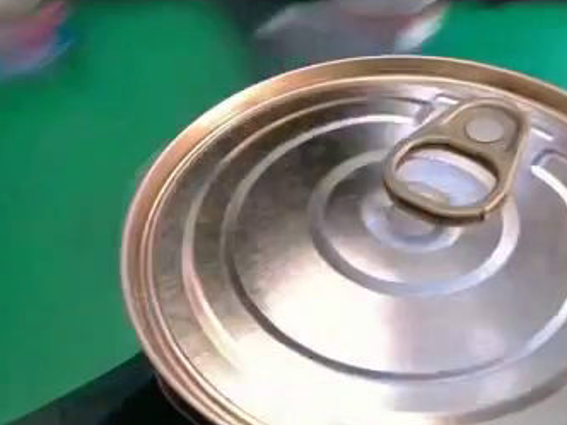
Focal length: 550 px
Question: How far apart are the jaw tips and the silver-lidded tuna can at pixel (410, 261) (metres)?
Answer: around 0.032 m

